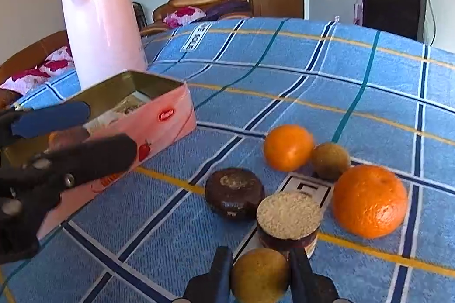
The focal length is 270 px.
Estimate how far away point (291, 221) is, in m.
0.13
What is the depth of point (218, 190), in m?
0.16
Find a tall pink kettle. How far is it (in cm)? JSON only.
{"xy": [98, 7], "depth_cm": 29.9}
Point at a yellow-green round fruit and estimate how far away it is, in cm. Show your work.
Position in the image: (260, 273)
Opposite edges: (230, 278), (289, 278)
Apparent size = 289 − 230 = 59 px
Actual size ≈ 2.3 cm
Distance = focal length × actual size / apparent size = 270 × 2.3 / 59 = 10.5 cm
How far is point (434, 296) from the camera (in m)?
0.12
